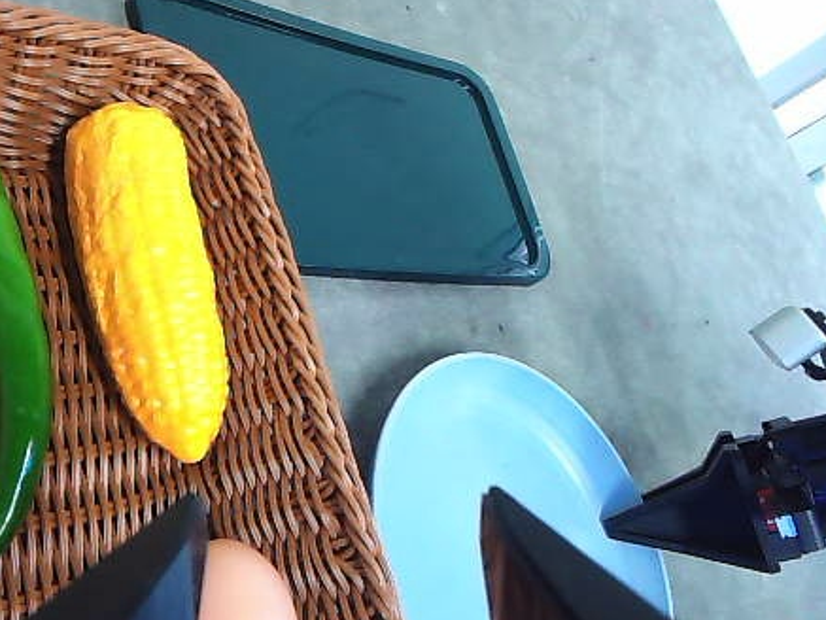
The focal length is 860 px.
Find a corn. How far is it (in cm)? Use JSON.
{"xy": [146, 276], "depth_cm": 30.2}
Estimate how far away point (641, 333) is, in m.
0.614
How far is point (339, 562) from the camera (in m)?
0.304
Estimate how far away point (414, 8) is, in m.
0.609
